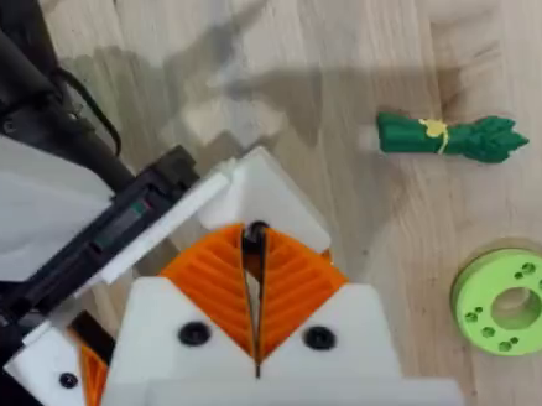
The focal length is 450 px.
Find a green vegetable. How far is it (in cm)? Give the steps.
Location: (452, 136)
Edge pixels: (378, 135), (529, 140)
Span in the image = √((529 − 378)² + (140 − 135)²) = 151 px
Real span ≈ 10.2 cm
Depth = focal length × real span / span in the image = 450 × 10.2 / 151 = 30.4 cm
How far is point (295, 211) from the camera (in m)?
0.195
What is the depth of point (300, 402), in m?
0.097
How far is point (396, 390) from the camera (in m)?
0.101
